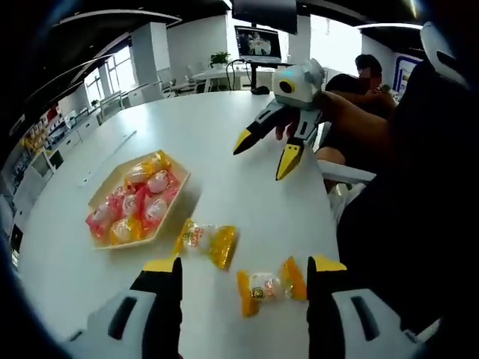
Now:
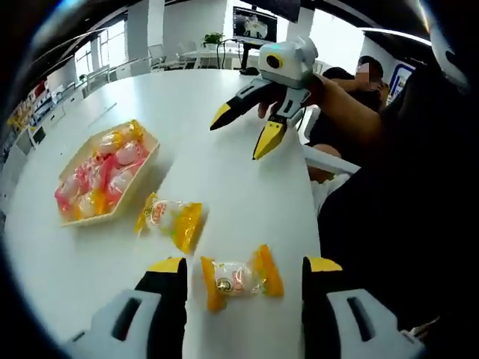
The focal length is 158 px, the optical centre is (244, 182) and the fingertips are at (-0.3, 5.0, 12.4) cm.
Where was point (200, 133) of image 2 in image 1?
[223, 158]
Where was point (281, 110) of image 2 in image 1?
[298, 132]
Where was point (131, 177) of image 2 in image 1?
[167, 206]
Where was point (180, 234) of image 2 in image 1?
[217, 254]
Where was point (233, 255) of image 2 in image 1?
[265, 267]
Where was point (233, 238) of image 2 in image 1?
[263, 253]
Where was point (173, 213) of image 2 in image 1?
[210, 236]
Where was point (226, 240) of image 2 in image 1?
[257, 255]
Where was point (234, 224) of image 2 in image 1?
[263, 241]
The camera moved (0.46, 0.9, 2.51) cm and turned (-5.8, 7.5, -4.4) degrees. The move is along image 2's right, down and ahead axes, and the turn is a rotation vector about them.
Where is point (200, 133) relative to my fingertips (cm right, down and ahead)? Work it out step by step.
Same point in image 1: (223, 158)
Lens distortion: small
Without the rotation = (223, 158) rotated by (5.8, -7.5, 4.4) degrees = (203, 138)
Parallax in y = 138 - 133 = 5 px, too small to triangulate
Depth ≈ 25.9 cm
Right of the camera ≈ -7.7 cm
Down from the camera ≈ -8.5 cm
From the fingertips = (right, down, depth) - fingertips = (-7.7, -8.5, 25.9) - (-0.3, 5.0, 12.4) = (-7.4, -13.5, 13.5) cm
Between the fingers? no
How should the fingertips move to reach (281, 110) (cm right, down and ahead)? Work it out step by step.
Same point in image 1: (298, 132)
Lens distortion: too large to triangulate
Depth ≈ 19.6 cm
Right of the camera ≈ 5.1 cm
Down from the camera ≈ -9.8 cm
From the fingertips = (right, down, depth) - fingertips = (5.1, -9.8, 19.6) - (-0.3, 5.0, 12.4) = (5.4, -14.8, 7.2) cm
Between the fingers? no
